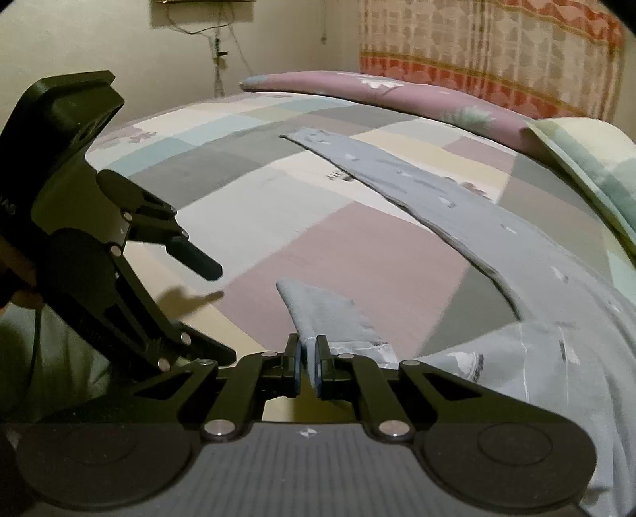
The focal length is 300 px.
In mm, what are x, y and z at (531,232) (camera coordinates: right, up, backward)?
(321, 60, -342)

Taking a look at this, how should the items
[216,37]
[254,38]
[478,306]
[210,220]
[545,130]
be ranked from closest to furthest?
1. [478,306]
2. [210,220]
3. [545,130]
4. [216,37]
5. [254,38]

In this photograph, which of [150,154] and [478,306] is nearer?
[478,306]

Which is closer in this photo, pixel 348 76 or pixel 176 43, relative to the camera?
pixel 348 76

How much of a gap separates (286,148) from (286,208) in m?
0.237

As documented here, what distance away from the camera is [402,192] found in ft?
1.338

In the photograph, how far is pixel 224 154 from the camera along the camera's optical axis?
52.3 cm

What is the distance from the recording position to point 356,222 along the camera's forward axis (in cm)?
34.7

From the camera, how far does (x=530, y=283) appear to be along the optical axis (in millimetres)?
263

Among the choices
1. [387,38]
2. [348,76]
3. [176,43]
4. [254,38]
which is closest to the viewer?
[348,76]

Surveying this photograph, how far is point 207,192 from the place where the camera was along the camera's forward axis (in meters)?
0.402

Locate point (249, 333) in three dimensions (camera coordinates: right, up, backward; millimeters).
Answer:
(-49, -47, -227)

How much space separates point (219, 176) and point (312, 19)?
2.476m

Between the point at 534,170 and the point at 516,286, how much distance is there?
21.83 inches

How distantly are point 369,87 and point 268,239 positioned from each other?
921 mm

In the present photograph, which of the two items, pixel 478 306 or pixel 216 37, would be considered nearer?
pixel 478 306

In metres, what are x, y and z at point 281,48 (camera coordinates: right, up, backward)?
(-0.234, 1.763, -1.825)

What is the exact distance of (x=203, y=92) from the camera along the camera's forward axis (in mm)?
1581

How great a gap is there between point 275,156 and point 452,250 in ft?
1.146

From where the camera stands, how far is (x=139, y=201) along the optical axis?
0.621ft

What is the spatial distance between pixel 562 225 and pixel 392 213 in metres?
0.334

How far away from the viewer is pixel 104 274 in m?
0.123

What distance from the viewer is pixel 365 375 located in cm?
8.4
